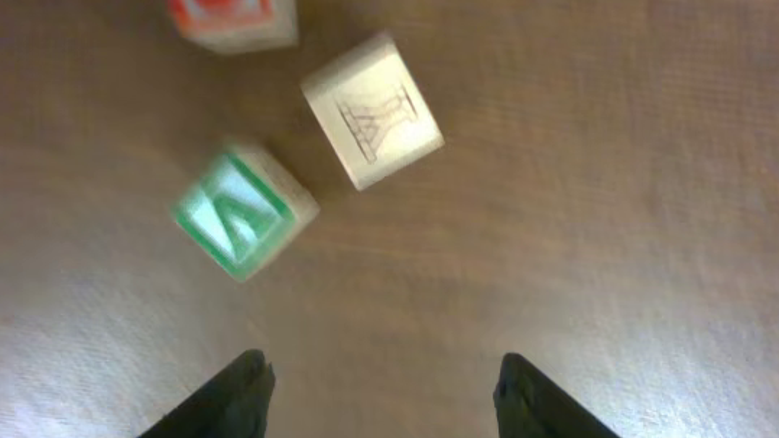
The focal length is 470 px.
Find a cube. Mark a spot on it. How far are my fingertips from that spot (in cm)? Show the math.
Where the fingertips would meet: pixel (379, 375), depth ≈ 9.5 cm
Cube: pixel (363, 96), depth ≈ 13.8 cm
Ahead = object depth − fingertip depth = 13.8 − 9.5 = 4.3 cm
Right of the fingertips ≈ -0.5 cm
Down from the fingertips ≈ -6.6 cm
Straight-line distance = √(ahead² + right² + down²) = √(4.3² + (-0.5)² + (-6.6)²) = 7.9 cm
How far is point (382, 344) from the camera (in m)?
0.180
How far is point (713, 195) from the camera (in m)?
0.162
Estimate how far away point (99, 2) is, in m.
0.173
